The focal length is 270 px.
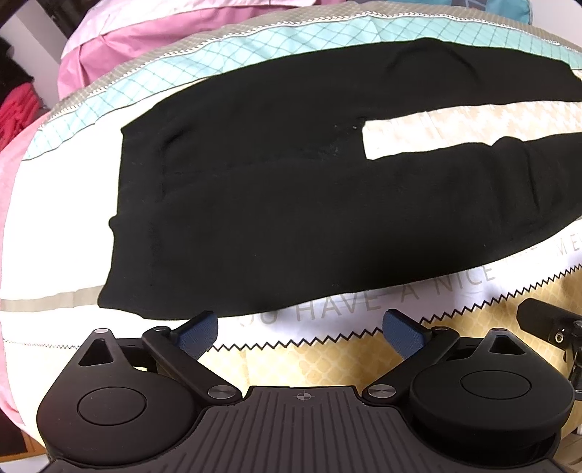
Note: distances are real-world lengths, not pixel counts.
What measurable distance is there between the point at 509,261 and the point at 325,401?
23.3 centimetres

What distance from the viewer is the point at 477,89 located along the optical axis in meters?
0.251

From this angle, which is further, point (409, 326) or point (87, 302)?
point (87, 302)

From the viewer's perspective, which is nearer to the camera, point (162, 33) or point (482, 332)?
point (482, 332)

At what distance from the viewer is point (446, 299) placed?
0.658 ft

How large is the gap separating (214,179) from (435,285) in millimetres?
230

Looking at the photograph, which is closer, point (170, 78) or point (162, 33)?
point (170, 78)

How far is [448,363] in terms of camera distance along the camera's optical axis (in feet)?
0.223

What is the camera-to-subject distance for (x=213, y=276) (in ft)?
0.751

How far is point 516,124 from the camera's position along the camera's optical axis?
23.2 cm

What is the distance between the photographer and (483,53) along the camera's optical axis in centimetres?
26.0

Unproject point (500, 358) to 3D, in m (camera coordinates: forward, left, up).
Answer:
(0.063, -0.063, -0.035)

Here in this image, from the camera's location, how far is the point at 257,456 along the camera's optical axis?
0.041m

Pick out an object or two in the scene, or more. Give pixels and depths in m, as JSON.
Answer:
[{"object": "patterned bedspread", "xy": [327, 349], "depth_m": 0.200}]

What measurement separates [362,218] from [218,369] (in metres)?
0.174

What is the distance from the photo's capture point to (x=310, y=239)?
0.739 ft

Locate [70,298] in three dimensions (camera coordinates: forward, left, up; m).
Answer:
(0.248, 0.294, -0.066)

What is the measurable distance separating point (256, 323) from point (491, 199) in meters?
0.237
